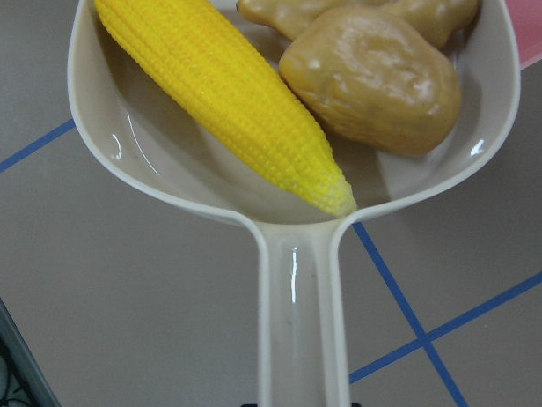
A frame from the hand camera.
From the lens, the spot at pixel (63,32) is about 456 millimeters away.
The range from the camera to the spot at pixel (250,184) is 206 millimeters.
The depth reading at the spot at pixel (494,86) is 194 millimeters.
